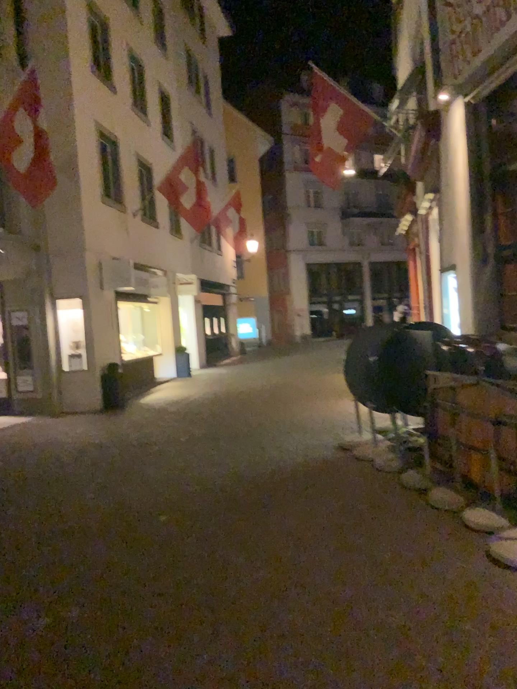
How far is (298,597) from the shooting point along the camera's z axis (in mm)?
2959

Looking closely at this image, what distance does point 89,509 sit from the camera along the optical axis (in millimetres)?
4871

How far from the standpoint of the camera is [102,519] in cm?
456

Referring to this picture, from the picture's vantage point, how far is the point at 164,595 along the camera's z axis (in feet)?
10.4

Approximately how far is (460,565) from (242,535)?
1.42 metres

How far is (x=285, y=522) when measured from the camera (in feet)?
13.1

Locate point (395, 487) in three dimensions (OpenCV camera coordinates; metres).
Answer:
(1.06, 1.14, 4.38)

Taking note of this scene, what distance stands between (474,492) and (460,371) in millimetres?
1011

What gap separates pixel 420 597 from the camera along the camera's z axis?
2.80m

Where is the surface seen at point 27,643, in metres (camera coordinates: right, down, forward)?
(-1.16, 1.55, 2.90)

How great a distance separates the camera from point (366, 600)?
112 inches

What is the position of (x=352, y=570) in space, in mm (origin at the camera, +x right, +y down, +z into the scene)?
(527, 1290, 3170)

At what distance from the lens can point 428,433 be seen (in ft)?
15.6

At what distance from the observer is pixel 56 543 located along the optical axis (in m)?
4.16
